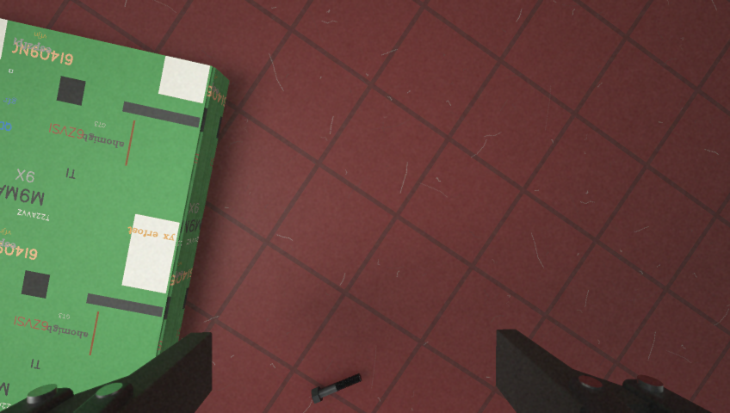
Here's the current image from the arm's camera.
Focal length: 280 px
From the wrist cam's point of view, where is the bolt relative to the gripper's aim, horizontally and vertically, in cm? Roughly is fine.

left: 1 centimeter and down: 3 centimeters

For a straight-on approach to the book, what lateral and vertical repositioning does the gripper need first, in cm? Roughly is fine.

left: 11 centimeters and up: 6 centimeters

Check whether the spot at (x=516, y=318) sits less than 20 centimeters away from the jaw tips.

yep

